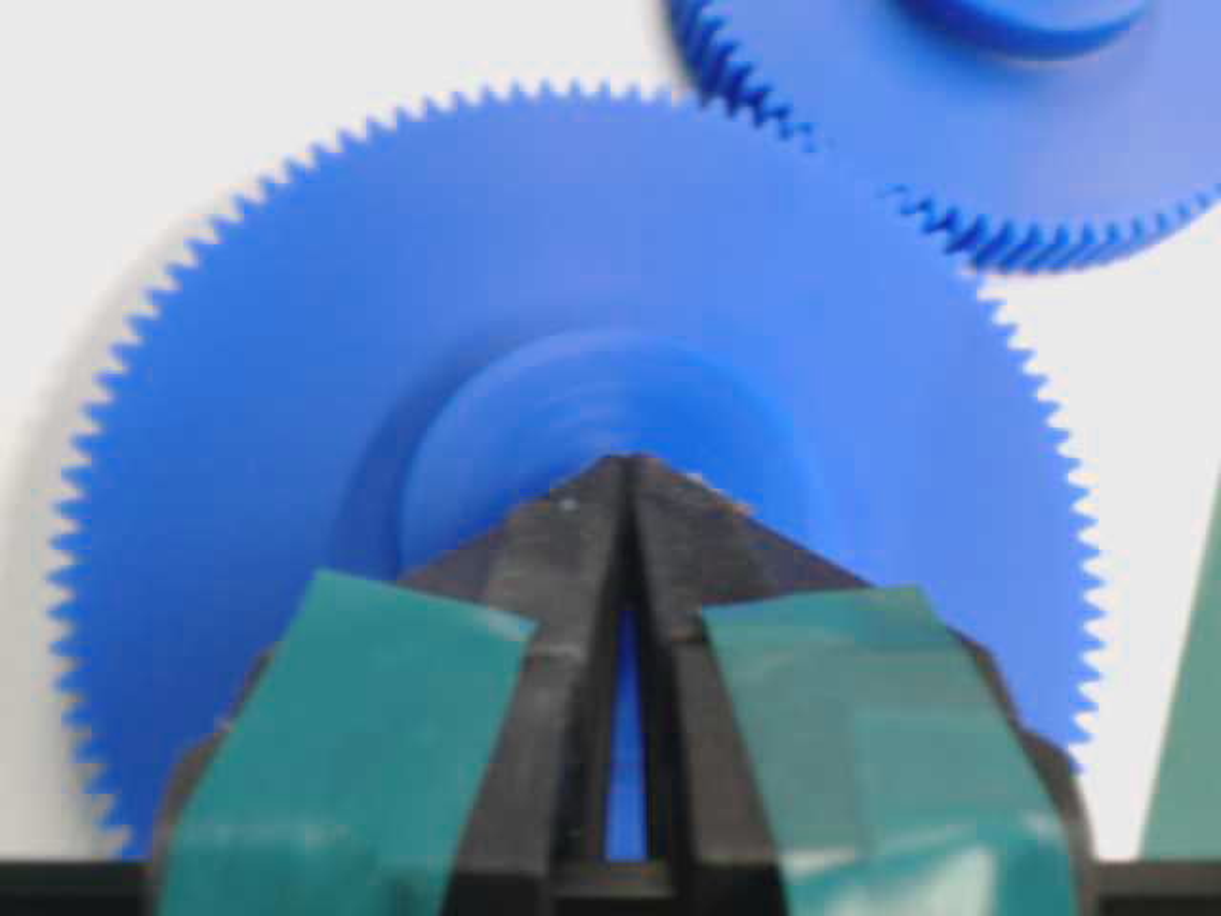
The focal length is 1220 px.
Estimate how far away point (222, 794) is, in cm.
6.3
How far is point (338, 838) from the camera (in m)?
0.060
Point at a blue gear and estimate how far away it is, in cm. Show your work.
Position in the image: (502, 294)
Opposite edges: (67, 505), (1035, 390)
Apparent span = √((1035 - 67)² + (505 - 390)²) = 975 px
Physical span ≈ 13.1 cm
Depth = focal length × physical span / apparent span = 1220 × 13.1 / 975 = 16.4 cm
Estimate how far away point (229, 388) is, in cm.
16.0
